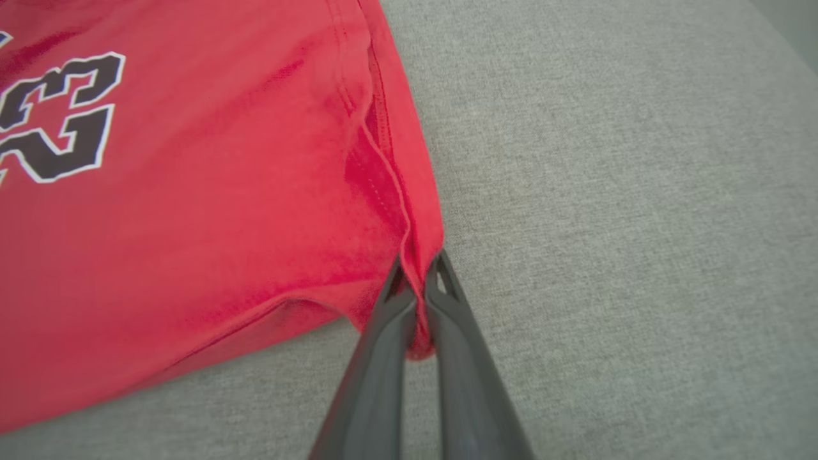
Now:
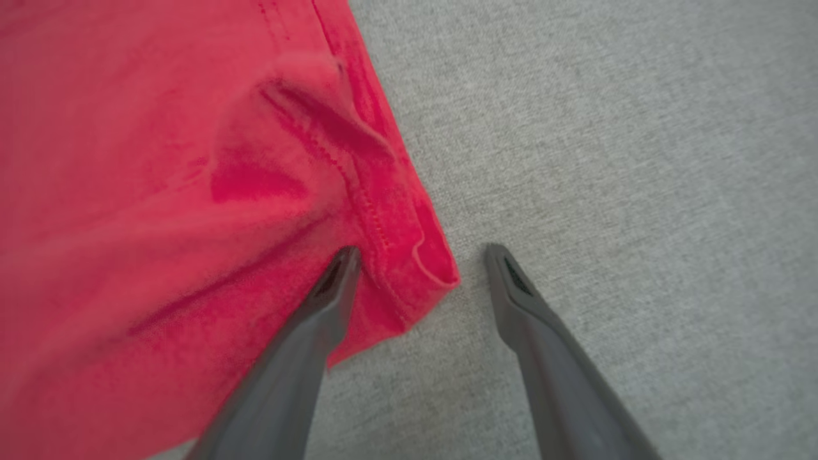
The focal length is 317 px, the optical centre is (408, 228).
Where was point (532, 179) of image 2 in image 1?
[509, 178]
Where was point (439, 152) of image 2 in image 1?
[445, 152]
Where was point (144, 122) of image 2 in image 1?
[251, 105]
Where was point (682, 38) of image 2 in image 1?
[638, 101]
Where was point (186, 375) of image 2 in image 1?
[242, 269]
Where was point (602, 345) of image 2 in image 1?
[545, 300]
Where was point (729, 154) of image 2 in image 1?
[665, 184]
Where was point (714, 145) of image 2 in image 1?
[653, 176]
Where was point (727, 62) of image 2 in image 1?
[673, 121]
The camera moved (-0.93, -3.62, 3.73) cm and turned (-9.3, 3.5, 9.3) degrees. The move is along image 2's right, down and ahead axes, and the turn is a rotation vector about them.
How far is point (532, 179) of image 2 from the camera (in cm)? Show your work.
In image 1: (509, 178)
Lens distortion: small
Corrected for the turn = (509, 178) rotated by (9.3, -3.5, -9.3) degrees = (478, 110)
Parallax in y = 110 - 179 = -69 px
Pixels from centre = 110 - 228 = -118 px
Depth = (focal length * move down - pixels from centre * move ahead) / parallax = (317 * (-3.62) - (-118) * 3.73) / (-69) = (-1147.54 - (-440.14)) / (-69) = -707.4 / (-69) = 10.3 cm
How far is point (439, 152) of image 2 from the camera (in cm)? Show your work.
In image 1: (445, 152)
Lens distortion: small
Corrected for the turn = (445, 152) rotated by (9.3, -3.5, -9.3) degrees = (409, 92)
Parallax in y = 92 - 152 = -60 px
Pixels from centre = 92 - 228 = -136 px
Depth = (focal length * move down - pixels from centre * move ahead) / parallax = (317 * (-3.62) - (-136) * 3.73) / (-60) = (-1147.54 - (-507.28)) / (-60) = -640.26 / (-60) = 10.7 cm
